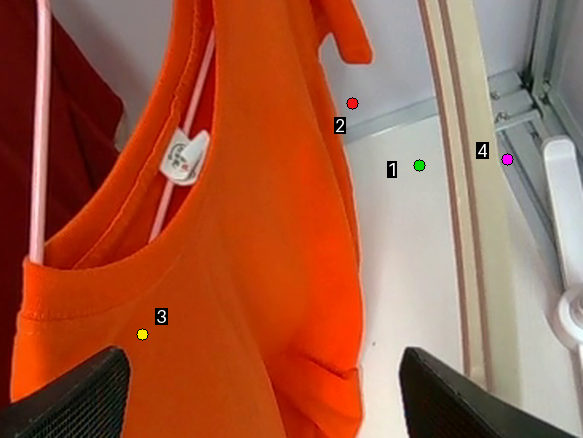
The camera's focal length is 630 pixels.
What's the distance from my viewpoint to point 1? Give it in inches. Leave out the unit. 26.7
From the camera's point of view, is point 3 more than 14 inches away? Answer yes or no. no
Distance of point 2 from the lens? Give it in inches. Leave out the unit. 27.4
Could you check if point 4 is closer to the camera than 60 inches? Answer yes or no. yes
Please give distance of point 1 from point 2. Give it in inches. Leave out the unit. 3.9
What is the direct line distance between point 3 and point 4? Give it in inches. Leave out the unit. 20.1
